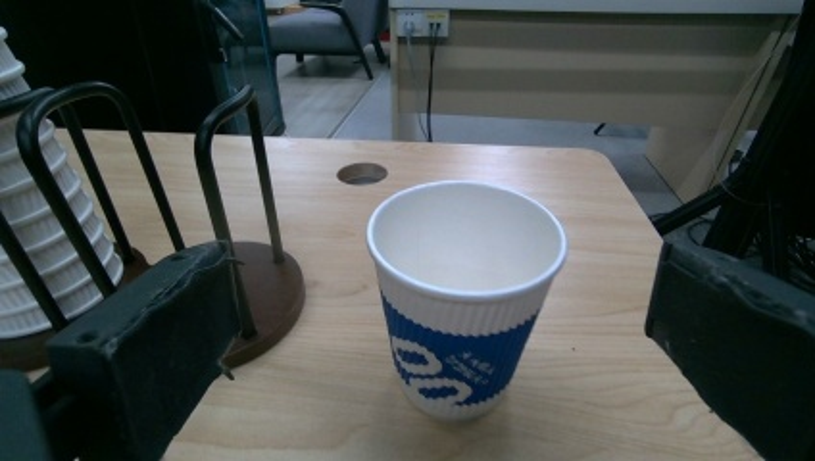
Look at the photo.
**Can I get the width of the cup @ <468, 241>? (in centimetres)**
approx. 6.7 centimetres

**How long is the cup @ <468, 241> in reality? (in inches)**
approx. 4.0 inches

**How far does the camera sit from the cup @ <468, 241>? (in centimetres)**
approx. 21.1 centimetres

